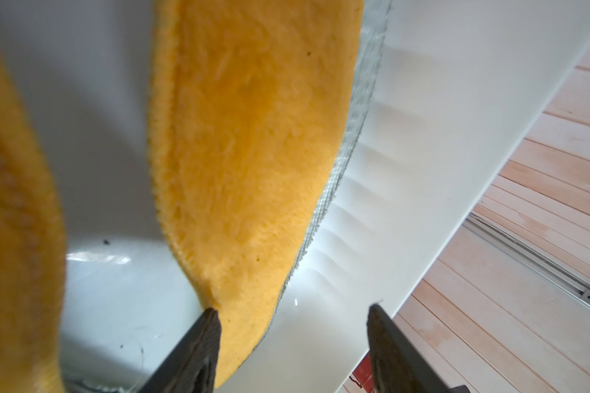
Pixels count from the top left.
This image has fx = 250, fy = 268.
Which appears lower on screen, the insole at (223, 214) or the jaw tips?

In the frame, the jaw tips appear lower than the insole at (223, 214).

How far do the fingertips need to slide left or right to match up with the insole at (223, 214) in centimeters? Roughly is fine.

2 cm left, roughly.

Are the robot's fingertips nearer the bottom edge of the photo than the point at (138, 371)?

No.

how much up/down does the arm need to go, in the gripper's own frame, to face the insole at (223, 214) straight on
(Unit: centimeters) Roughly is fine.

That's 4 cm up, gripper frame.

